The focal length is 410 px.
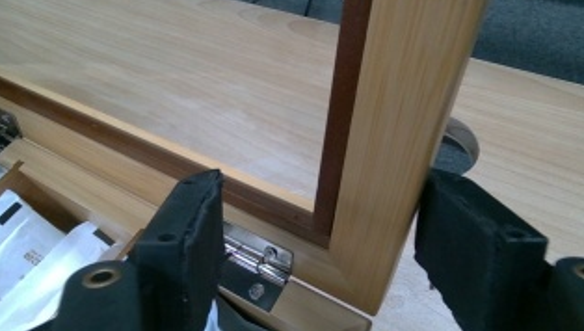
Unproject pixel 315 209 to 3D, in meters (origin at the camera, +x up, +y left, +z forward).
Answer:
(-0.012, -0.006, 0.109)

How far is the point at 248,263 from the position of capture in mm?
128

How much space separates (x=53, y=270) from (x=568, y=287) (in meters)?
0.174

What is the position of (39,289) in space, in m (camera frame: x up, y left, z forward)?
(-0.049, 0.100, 0.158)

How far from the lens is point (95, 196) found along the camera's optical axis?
0.148 m

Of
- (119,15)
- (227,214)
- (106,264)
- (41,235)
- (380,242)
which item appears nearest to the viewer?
(106,264)

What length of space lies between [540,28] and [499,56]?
19.5 centimetres

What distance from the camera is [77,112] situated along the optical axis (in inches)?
6.08

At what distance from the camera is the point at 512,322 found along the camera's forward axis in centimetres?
7.1

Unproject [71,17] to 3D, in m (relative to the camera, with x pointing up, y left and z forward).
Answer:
(0.135, 0.201, 0.364)

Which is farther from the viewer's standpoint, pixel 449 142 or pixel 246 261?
pixel 449 142

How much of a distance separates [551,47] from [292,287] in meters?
1.408

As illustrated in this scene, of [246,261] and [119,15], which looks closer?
[246,261]

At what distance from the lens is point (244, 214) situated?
12.3 cm

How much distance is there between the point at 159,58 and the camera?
1.036 ft

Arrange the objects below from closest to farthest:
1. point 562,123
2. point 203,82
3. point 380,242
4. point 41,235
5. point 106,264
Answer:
point 106,264, point 380,242, point 41,235, point 562,123, point 203,82

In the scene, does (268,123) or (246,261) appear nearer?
(246,261)

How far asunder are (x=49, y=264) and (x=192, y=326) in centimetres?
12.3

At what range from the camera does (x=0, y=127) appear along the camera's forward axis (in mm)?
178

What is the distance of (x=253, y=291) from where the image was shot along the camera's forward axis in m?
0.124

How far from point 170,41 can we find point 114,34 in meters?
0.055

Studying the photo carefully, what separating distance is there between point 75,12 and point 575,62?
1.316 metres

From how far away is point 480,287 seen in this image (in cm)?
7.1
